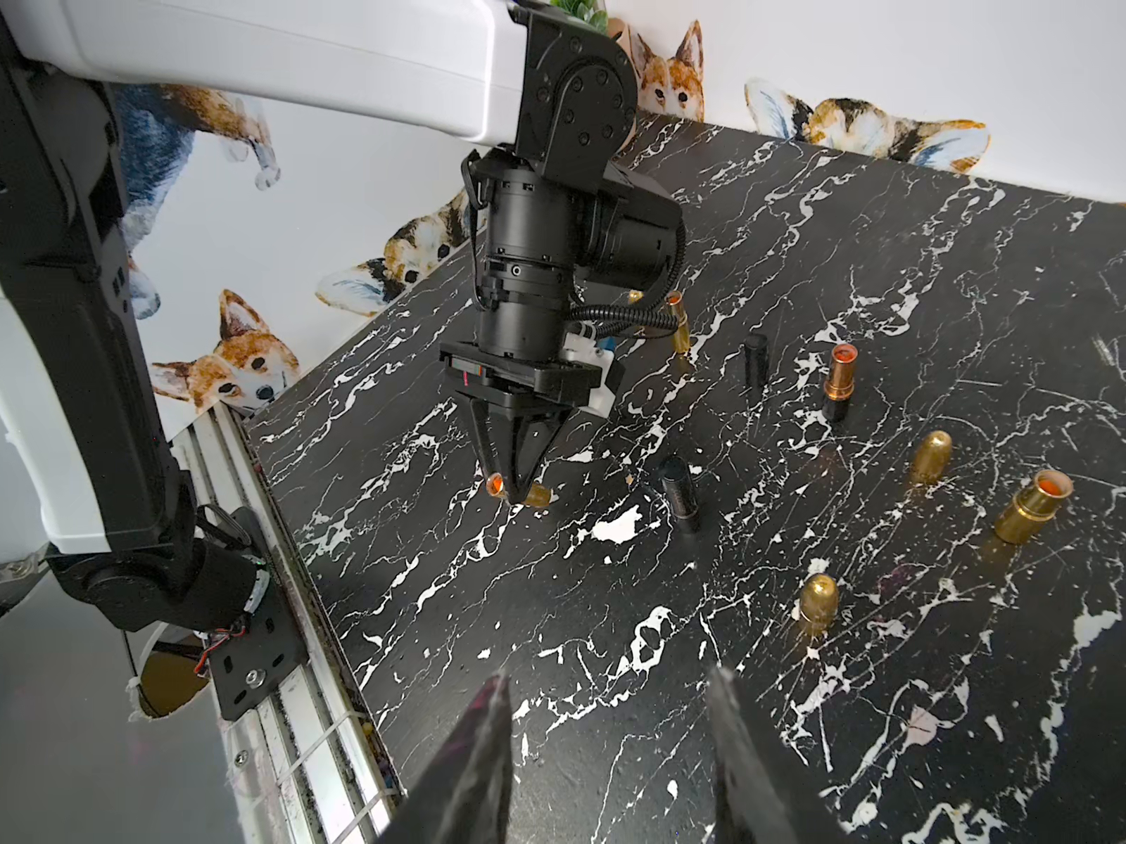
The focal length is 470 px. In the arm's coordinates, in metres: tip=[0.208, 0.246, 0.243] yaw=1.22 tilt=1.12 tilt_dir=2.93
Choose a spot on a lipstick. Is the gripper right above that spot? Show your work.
Lipstick: pixel (540, 496)
Spot straight below the gripper: (724, 769)
Offset right in the picture ≈ -0.110 m
Offset up in the picture ≈ 0.155 m
Picture right, in the arm's axes = (cos(yaw), sin(yaw)) = (cos(1.22), sin(1.22)) = (0.344, 0.939)
Picture up, in the arm's axes = (-sin(yaw), cos(yaw)) = (-0.939, 0.344)
Move = offset right × picture right + offset up × picture up = -0.110 × (0.344, 0.939) + 0.155 × (-0.939, 0.344) = (-0.183, -0.050) m
New position = tip + move = (0.208, 0.246) + (-0.183, -0.050) = (0.025, 0.196) m
Length of the move = √((-0.183)² + (-0.050)²) = 0.190 m
Lined up (within 0.02 m)? 0.190 ≥ 0.02, so no
